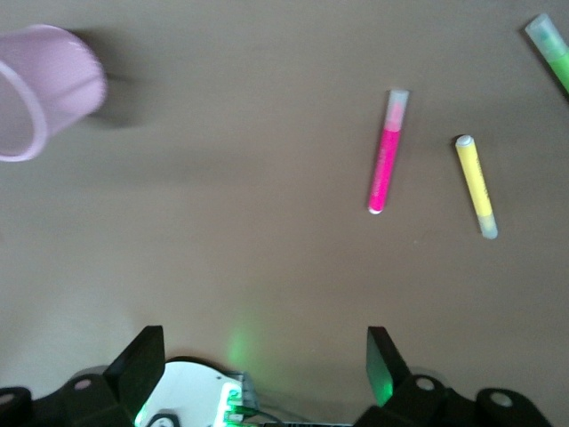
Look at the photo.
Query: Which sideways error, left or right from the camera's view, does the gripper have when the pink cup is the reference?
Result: right
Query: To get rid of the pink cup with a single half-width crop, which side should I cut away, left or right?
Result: left
